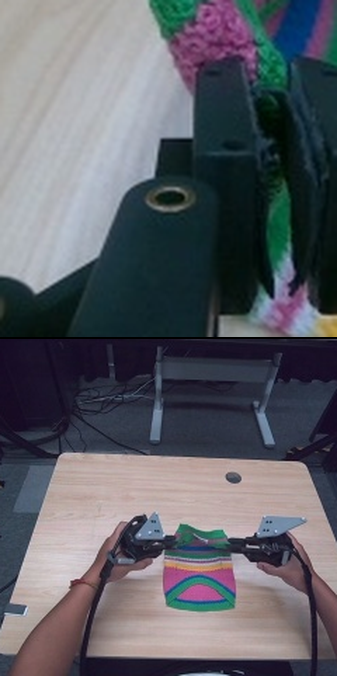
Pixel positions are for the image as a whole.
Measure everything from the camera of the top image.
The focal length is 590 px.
- The surface at [22, 172] — depth (centimetres)? Just the number.
= 21.1
- distance camera the surface at [224, 175]
Use centimetres. Just the number.
= 8.1
- How far does the camera sit from the surface at [166, 218] (centimetres)? Just the number.
= 7.3
- Find which of the surface at [186, 126] and the surface at [88, 31] lies farther from the camera.
= surface at [88, 31]
